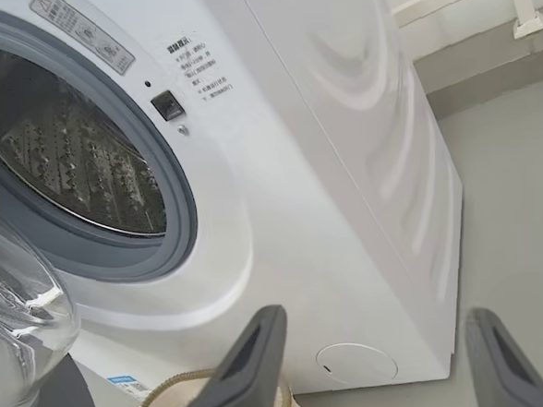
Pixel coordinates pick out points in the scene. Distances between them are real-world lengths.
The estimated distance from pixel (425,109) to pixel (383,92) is 17 centimeters.
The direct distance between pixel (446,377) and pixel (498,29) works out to 89 centimeters.
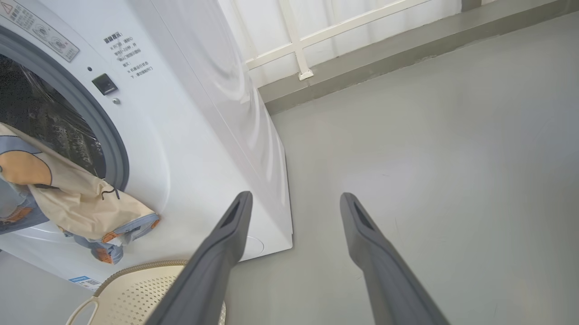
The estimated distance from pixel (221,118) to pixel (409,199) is 44 centimeters.
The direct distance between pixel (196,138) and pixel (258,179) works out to 14 centimeters.
